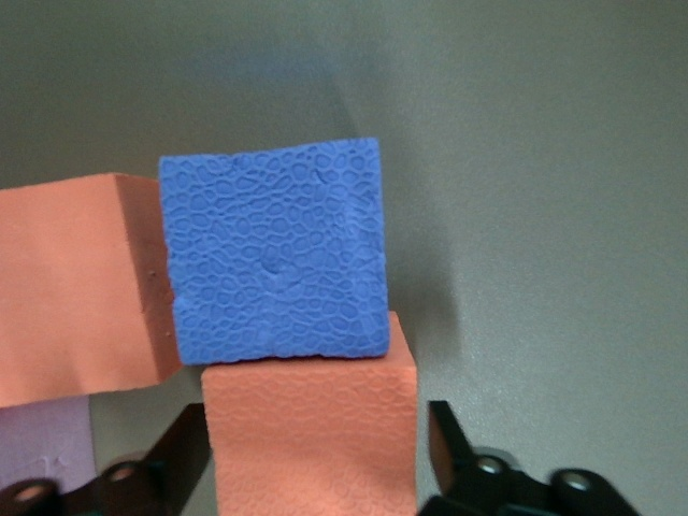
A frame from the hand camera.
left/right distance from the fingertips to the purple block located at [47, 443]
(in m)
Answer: 0.104 metres to the left
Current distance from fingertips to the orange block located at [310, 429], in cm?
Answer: 5.3 centimetres
